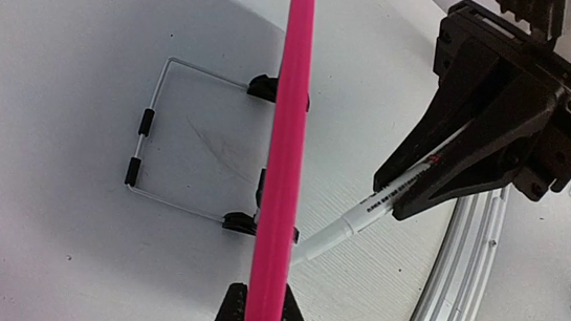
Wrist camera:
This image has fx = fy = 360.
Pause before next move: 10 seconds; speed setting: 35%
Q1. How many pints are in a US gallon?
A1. There are 8 pints in a US gallon.

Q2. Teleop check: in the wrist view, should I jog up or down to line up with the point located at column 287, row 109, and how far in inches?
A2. 2.2 inches up.

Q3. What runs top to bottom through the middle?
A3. A bright pink rod

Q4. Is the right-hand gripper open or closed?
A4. Closed on a white pen-like object

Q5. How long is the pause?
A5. 10 seconds

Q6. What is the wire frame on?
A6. The wire frame is on a pale, flat surface.

